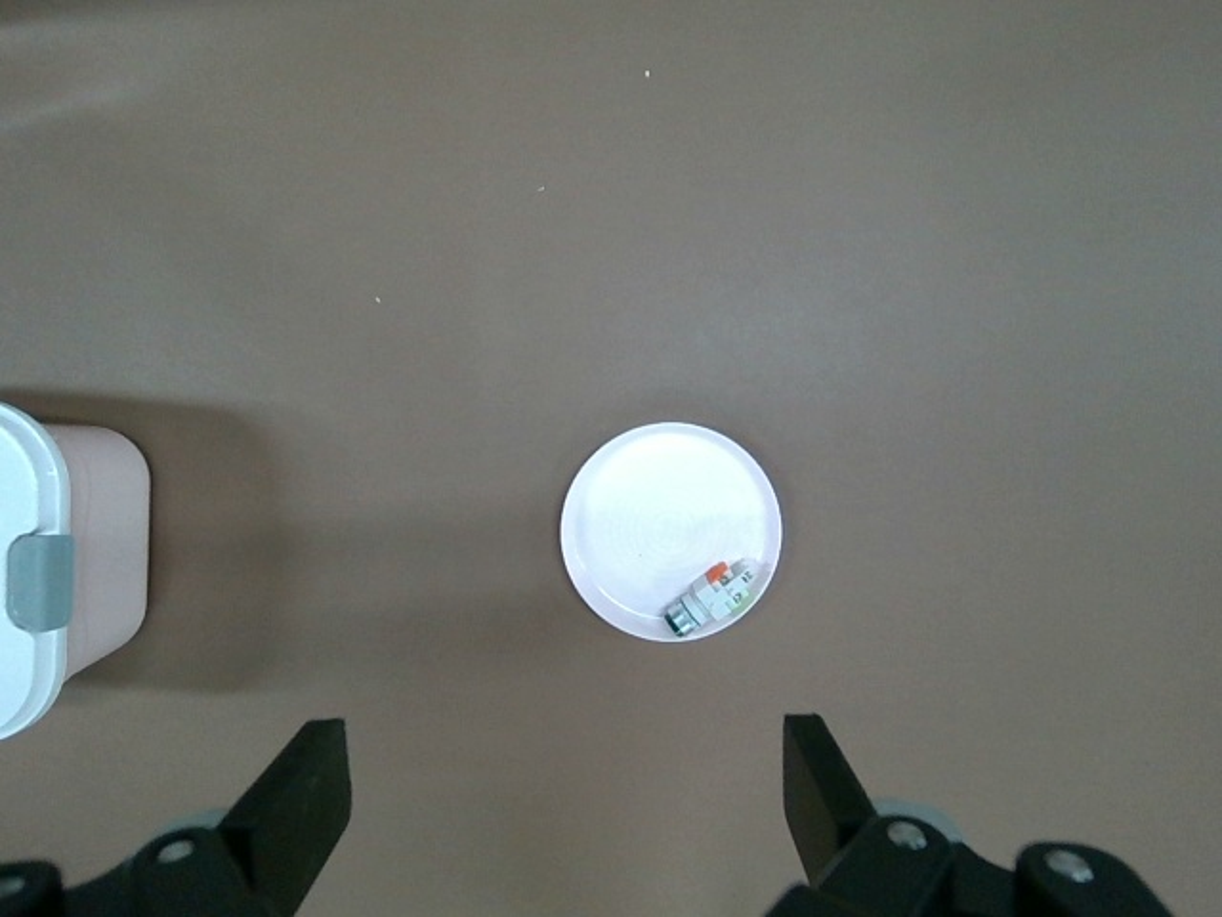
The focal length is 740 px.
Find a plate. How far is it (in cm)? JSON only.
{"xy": [673, 501], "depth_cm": 63.1}
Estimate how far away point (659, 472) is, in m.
0.63
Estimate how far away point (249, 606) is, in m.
0.65
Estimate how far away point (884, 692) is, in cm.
63.7
